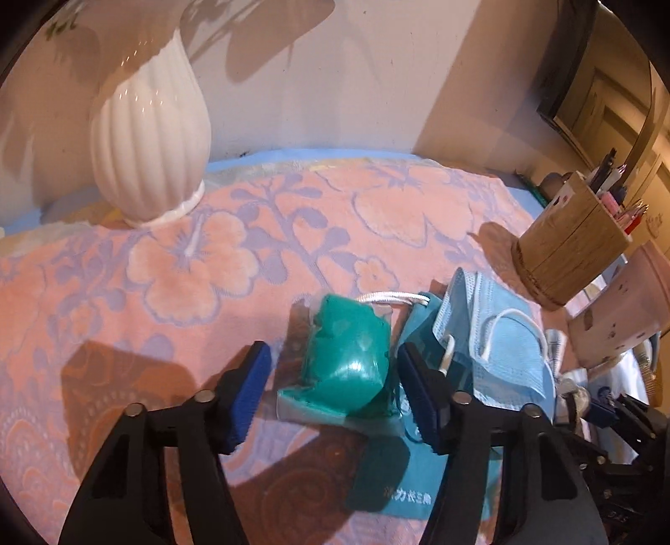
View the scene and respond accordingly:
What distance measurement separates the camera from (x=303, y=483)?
0.290 ft

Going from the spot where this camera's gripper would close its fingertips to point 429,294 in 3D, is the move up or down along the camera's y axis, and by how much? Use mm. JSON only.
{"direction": "up", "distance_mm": 26}

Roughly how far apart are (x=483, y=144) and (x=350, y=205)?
0.327m

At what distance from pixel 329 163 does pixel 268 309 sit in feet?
0.541

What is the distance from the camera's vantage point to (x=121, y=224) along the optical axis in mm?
138

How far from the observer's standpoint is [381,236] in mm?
184

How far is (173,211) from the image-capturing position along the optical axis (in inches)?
5.86

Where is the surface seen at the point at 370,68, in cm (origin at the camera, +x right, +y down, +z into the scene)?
(3.9, -21.7, 19.7)

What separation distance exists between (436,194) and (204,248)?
0.217 meters

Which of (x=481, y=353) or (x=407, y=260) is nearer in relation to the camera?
(x=481, y=353)

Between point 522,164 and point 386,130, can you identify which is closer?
point 386,130

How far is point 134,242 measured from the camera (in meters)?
0.133

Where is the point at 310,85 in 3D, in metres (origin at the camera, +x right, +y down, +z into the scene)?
(-0.022, -0.190, 0.199)

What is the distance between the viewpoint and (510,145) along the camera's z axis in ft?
1.159

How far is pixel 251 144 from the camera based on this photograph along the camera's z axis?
232 mm

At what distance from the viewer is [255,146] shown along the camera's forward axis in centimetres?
23.7

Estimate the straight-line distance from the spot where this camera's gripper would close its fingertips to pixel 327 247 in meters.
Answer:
0.066

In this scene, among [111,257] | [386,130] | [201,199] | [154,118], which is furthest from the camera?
[386,130]

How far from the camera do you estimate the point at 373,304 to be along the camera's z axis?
15.1 centimetres

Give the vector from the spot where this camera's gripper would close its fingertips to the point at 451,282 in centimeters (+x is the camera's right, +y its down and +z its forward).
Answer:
(7.8, -3.3, 2.6)

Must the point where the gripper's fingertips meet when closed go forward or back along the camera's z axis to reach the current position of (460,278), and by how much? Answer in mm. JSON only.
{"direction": "forward", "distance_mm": 19}

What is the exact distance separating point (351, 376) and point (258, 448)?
55 mm

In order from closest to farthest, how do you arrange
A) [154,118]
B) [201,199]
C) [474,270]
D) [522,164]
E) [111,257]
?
[154,118] < [111,257] < [201,199] < [474,270] < [522,164]

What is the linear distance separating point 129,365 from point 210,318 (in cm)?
5.4

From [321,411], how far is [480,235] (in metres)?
0.218

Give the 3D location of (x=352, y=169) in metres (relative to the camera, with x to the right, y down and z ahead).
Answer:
(0.019, -0.103, 0.225)

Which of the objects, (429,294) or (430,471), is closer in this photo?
(430,471)
